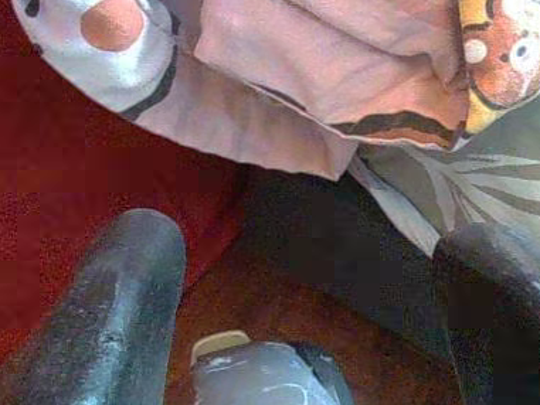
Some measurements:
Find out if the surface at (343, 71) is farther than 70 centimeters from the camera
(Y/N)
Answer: N
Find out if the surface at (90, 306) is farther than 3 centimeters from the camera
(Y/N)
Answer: Y
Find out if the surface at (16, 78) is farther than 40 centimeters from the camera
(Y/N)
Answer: N
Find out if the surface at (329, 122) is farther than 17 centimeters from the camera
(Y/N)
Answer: Y
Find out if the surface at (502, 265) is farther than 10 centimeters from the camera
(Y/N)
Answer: N
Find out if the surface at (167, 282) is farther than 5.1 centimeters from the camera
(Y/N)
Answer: Y
